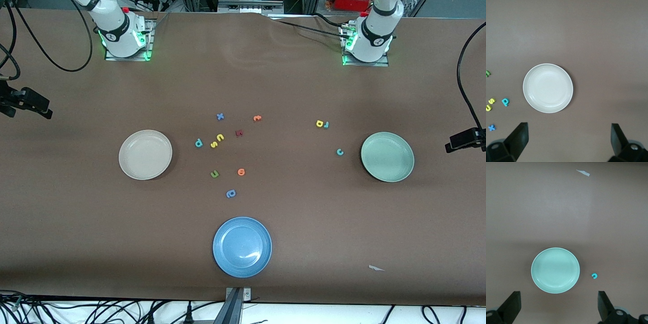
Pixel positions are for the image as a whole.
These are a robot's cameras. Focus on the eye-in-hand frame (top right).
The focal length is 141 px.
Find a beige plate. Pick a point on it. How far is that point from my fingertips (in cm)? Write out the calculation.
Where the fingertips would meet: at (570, 126), depth ≈ 16.4 cm
Beige plate: at (547, 88), depth ≈ 56.7 cm
Forward = object depth - fingertip depth = 56.7 - 16.4 = 40.3 cm
Right of the fingertips ≈ -12.0 cm
Down from the fingertips ≈ -0.9 cm
Total distance = √(forward² + right² + down²) = √(40.3² + (-12.0)² + (-0.9)²) = 42.1 cm
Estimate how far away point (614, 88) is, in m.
0.559
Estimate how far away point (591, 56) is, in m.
0.546
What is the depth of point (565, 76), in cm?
54.7
